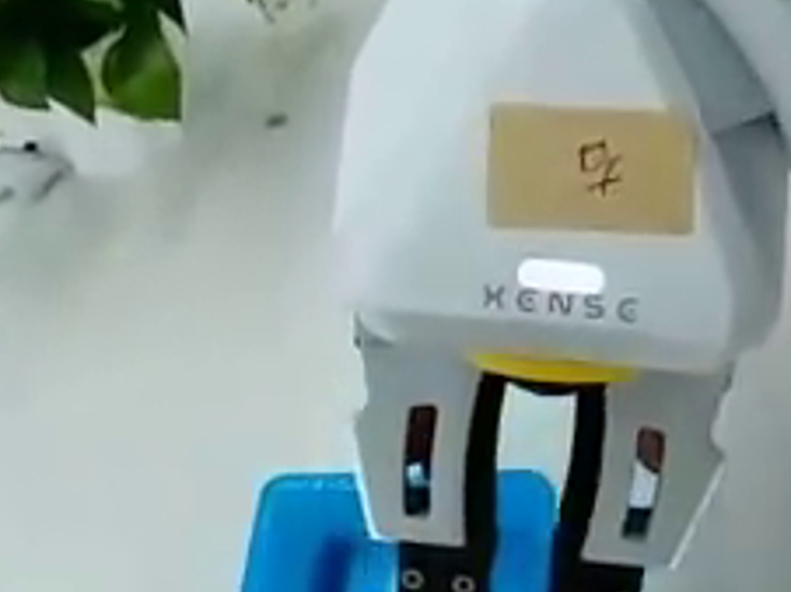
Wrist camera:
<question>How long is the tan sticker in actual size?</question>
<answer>roughly 1 inch</answer>
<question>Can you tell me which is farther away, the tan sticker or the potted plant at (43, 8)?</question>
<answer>the potted plant</answer>
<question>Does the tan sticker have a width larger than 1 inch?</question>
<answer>no</answer>
